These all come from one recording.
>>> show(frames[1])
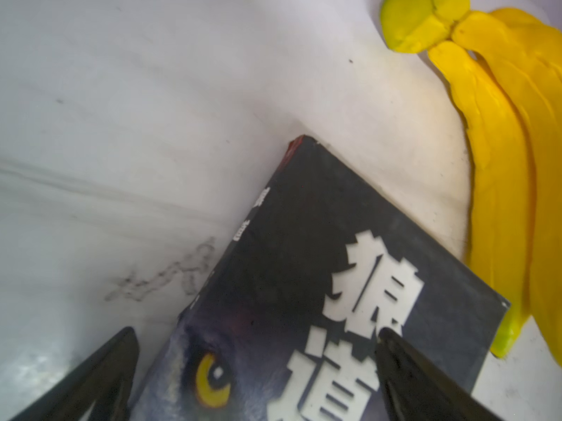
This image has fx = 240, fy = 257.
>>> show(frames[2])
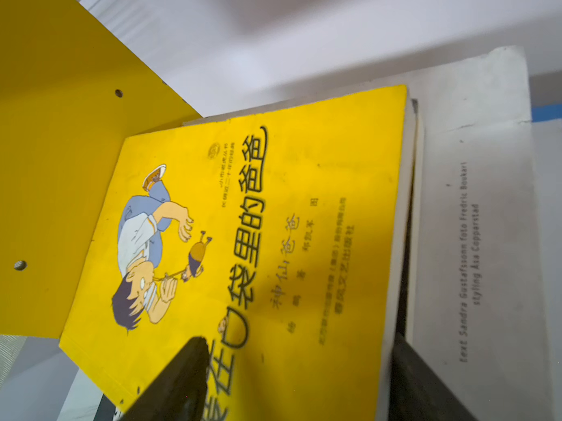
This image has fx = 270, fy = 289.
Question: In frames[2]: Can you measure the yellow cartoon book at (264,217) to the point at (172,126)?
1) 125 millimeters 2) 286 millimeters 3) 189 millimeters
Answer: 3

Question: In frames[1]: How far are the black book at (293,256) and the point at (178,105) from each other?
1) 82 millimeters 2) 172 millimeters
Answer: 1

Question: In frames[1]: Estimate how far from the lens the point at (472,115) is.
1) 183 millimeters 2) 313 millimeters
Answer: 1

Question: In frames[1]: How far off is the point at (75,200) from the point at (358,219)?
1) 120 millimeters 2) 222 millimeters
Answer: 1

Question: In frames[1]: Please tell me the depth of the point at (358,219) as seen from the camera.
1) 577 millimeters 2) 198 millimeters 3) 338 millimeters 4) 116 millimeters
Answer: 4

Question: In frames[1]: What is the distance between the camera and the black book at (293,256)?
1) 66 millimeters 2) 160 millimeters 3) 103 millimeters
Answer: 3

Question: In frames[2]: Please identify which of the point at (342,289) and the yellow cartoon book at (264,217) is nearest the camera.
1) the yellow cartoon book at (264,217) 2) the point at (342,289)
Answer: 2

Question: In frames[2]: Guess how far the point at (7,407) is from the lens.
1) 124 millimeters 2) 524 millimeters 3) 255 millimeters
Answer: 2

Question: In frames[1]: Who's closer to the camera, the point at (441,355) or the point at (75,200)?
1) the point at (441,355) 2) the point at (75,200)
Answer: 2

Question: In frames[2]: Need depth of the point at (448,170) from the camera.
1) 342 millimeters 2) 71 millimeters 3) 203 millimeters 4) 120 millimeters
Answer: 4

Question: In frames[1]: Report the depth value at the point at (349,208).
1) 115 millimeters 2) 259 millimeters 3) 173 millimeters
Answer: 1

